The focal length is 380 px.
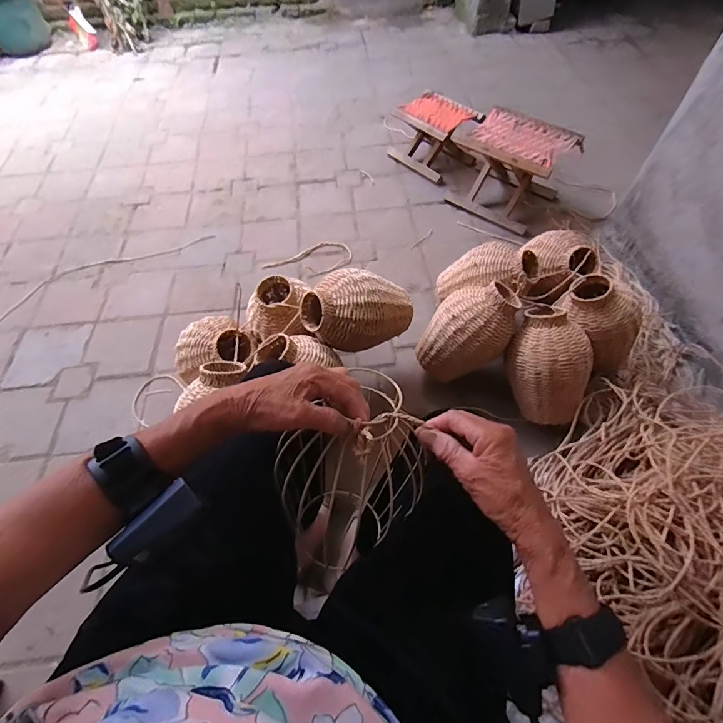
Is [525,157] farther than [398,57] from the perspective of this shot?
No

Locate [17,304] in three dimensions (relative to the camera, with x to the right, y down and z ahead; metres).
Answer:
(-1.082, -0.180, 1.205)

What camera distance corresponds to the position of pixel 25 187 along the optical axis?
4.964ft

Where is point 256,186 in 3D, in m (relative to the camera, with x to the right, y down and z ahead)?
(-0.410, -0.684, 1.502)

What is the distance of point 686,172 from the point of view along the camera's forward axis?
1.02 meters

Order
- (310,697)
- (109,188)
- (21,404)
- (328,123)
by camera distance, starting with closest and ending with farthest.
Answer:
(310,697)
(21,404)
(109,188)
(328,123)

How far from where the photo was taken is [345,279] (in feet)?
2.58

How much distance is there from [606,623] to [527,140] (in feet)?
4.51

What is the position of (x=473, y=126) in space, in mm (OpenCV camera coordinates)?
(381, -798, 1303)

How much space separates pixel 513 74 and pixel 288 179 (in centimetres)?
141.6

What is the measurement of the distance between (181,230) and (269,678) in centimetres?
146.4

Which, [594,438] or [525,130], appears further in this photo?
[525,130]

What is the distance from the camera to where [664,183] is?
1.09m

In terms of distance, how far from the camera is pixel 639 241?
1.20 metres

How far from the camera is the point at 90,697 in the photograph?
24.6 centimetres

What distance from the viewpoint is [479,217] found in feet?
4.58

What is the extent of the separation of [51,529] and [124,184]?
5.528 feet

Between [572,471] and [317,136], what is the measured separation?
5.406ft

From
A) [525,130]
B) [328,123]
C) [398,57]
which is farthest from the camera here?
[398,57]

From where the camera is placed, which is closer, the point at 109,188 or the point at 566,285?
the point at 566,285

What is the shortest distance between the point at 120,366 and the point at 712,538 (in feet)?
4.30

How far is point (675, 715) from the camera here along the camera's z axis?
0.58 m

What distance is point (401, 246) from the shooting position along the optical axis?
132.5 cm
